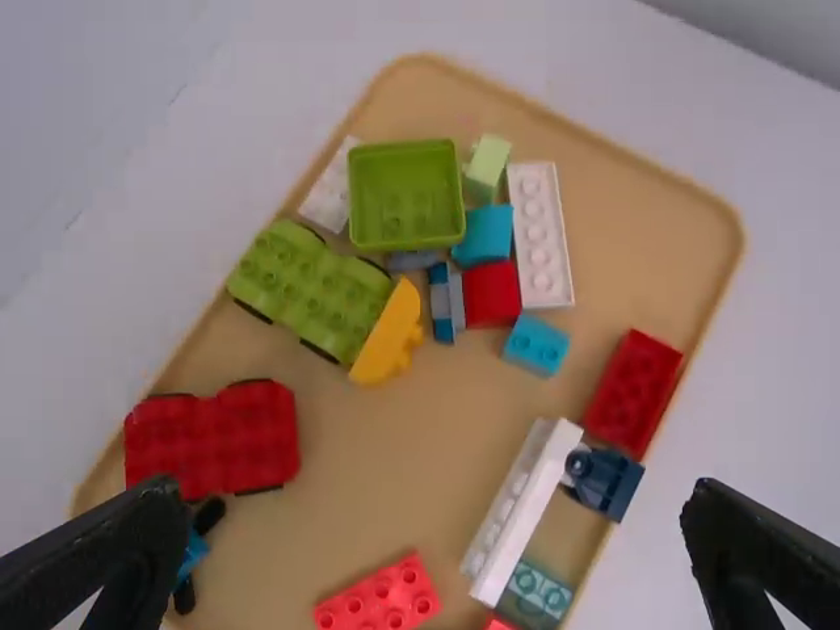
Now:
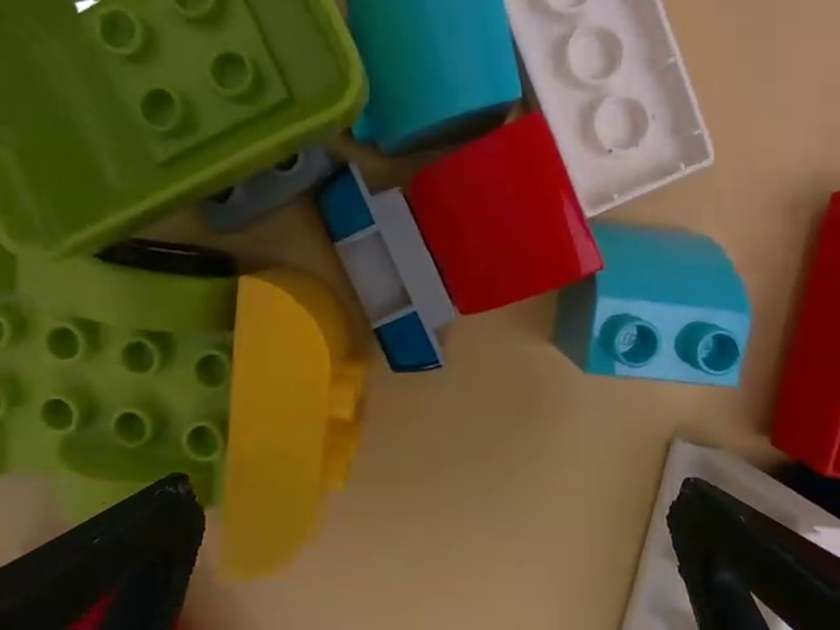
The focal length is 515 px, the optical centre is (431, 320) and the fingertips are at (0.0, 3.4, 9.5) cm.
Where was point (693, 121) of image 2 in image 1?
[569, 289]
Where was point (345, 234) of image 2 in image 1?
[435, 282]
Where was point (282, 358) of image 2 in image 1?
[405, 306]
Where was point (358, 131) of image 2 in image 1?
[453, 253]
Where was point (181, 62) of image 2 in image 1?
[406, 213]
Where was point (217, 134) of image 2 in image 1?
[407, 235]
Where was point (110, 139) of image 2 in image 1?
[375, 225]
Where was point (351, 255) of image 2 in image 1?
[434, 290]
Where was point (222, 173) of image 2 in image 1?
[403, 244]
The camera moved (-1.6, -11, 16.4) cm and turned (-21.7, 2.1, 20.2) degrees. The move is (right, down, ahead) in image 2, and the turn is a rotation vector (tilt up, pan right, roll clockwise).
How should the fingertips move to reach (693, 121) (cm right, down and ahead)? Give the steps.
Same point in image 1: (569, 289)
Lens distortion: small
Corrected for the turn = (569, 289) rotated by (21.7, -2.1, -20.2) degrees = (506, 34)
Shift in x = 506 - 693 = -187 px
Pixels from centre = 506 - 431 = 75 px
Depth = (focal length * move right - pixels from centre * move ahead) / shift = (515 * (-1.6) - 75 * 16.4) / (-187) = (-824 - 1230) / (-187) = -2054 / (-187) = 11.0 cm
Right of the camera = (x - centre x) * depth / focal length = (693 - 431) * 11.0 / 515 = 5.6 cm
Down from the camera = (y - centre y) * depth / focal length = (121 - 320) * 11.0 / 515 = -4.3 cm
From the fingertips = (right, down, depth) - fingertips = (5.6, -4.3, 11.0) - (0.0, 3.4, 9.5) = (5.6, -7.7, 1.5) cm
Between the fingers? no
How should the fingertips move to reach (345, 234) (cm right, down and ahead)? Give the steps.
Same point in image 1: (435, 282)
Lens distortion: small
Corrected for the turn = (435, 282) rotated by (21.7, -2.1, -20.2) degrees = (364, 79)
Shift in y = 79 - 234 = -155 px
Pixels from centre = 79 - 320 = -241 px
Depth = (focal length * move down - pixels from centre * move ahead) / shift = (515 * (-11) - (-241) * 16.4) / (-155) = (-5665 - (-3952.4)) / (-155) = -1712.6 / (-155) = 11.0 cm
Right of the camera = (x - centre x) * depth / focal length = (345 - 431) * 11.0 / 515 = -1.8 cm
Down from the camera = (y - centre y) * depth / focal length = (234 - 320) * 11.0 / 515 = -1.8 cm
From the fingertips = (right, down, depth) - fingertips = (-1.8, -1.8, 11.0) - (0.0, 3.4, 9.5) = (-1.8, -5.2, 1.5) cm
Between the fingers? no
